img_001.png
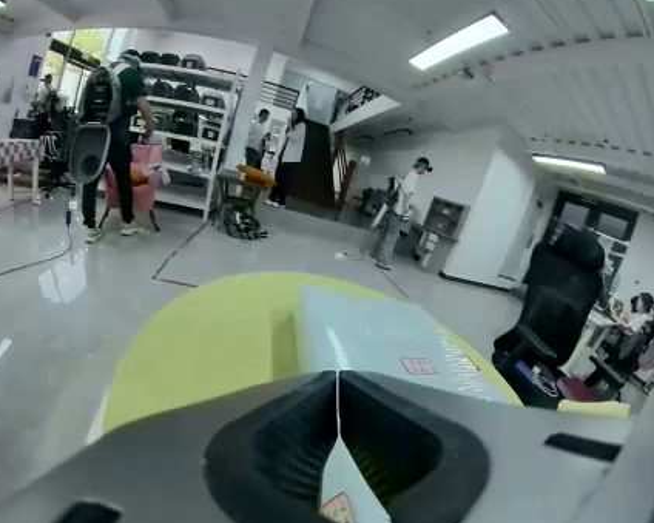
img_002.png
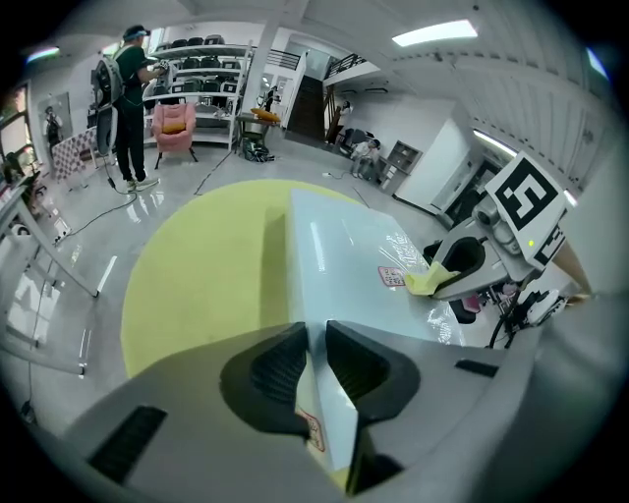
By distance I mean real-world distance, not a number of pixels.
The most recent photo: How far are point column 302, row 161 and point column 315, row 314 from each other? approx. 334.4 cm
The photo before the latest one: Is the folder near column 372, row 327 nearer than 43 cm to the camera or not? yes
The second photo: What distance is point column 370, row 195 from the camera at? approx. 283.9 cm
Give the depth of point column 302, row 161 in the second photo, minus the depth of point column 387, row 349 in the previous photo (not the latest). 256.2 cm
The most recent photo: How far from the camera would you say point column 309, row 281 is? approx. 12.4 cm
